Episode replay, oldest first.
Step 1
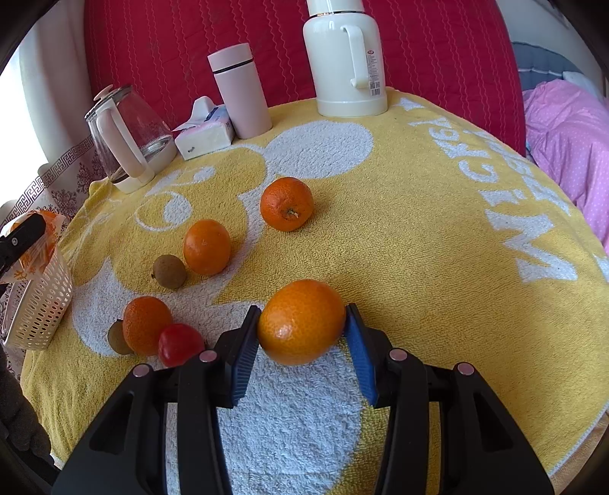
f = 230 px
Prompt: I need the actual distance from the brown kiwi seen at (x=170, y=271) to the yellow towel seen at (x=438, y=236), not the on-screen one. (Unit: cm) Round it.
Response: 20

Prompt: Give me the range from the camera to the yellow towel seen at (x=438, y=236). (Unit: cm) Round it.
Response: 15

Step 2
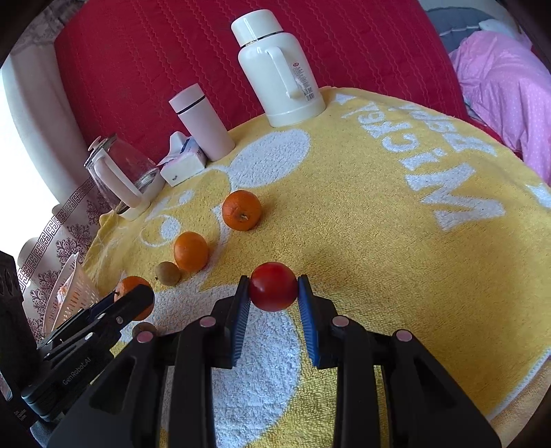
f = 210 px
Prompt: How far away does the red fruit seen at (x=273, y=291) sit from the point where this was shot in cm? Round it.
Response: 11

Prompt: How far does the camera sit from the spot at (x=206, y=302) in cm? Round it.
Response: 18

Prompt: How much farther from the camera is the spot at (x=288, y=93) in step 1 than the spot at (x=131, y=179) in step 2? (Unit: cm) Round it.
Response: 21

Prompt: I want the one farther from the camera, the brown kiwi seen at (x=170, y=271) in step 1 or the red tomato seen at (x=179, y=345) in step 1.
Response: brown kiwi

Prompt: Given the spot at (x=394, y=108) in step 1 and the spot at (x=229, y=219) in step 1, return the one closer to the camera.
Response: spot at (x=229, y=219) in step 1

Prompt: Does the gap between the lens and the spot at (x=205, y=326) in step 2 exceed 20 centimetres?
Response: No.

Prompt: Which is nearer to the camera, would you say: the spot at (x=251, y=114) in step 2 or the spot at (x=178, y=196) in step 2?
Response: spot at (x=178, y=196) in step 2

